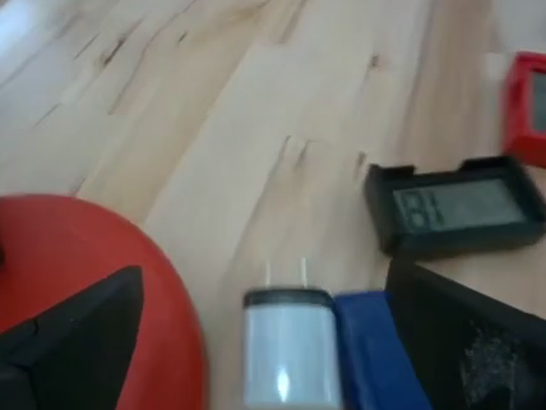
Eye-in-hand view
> Shifting my gaze from the blue block at pixel (x=370, y=362) to the white plug in this shot, do my eyes move left or right?
left
> Is pulling the white plug to the right in the photo a way to move it away from the blue block at pixel (x=370, y=362)?
no
